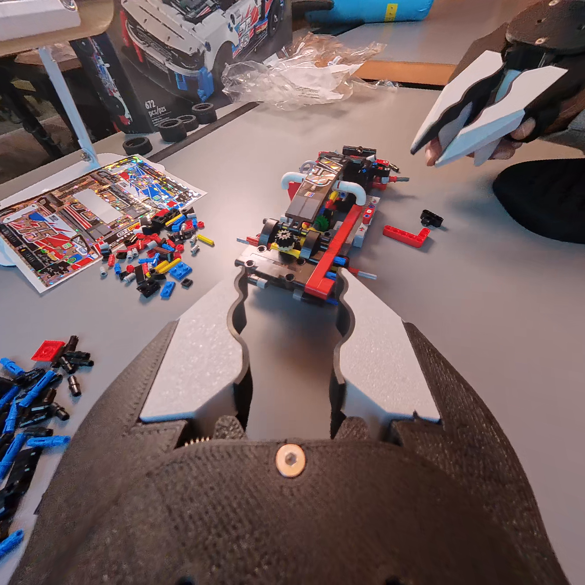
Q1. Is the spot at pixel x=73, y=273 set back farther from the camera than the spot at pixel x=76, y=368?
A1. Yes.

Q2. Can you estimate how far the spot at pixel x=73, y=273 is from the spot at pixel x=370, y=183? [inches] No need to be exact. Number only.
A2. 13

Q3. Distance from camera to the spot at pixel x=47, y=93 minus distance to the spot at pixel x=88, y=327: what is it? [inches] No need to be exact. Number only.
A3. 45

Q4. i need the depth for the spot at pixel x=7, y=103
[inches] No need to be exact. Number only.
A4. 48

